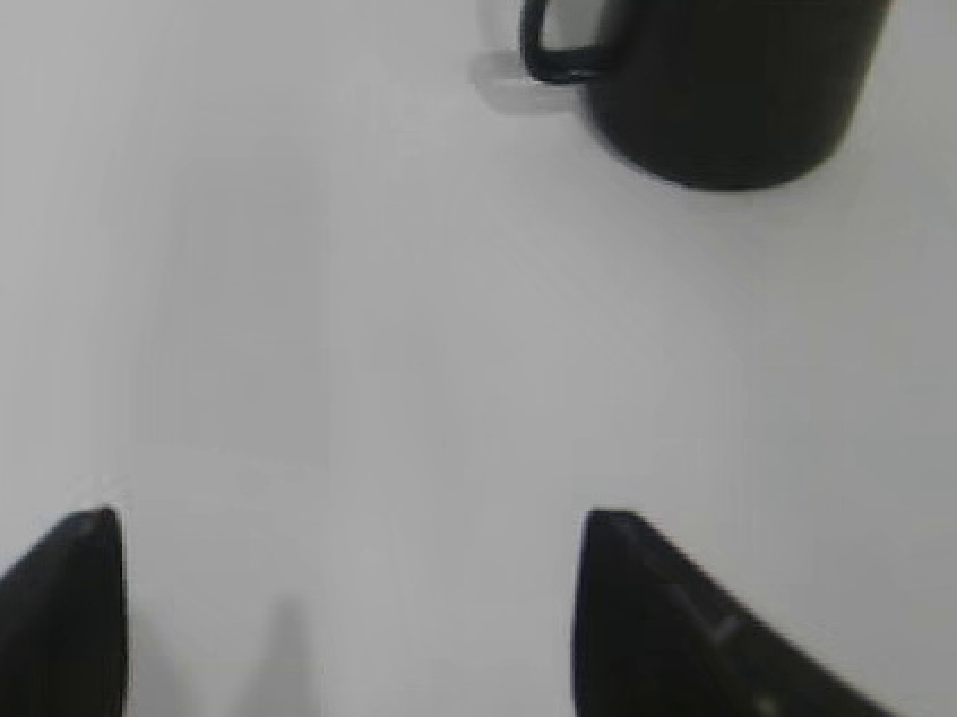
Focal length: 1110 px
Q: L/R offset to the wide black cup from the tips in cm? Round it. Leave out the unit. Count left as positive.
A: -12
Q: Along the approach vector, what's the offset from the TCP to the wide black cup in cm? Round it. Leave out the unit.
A: 23
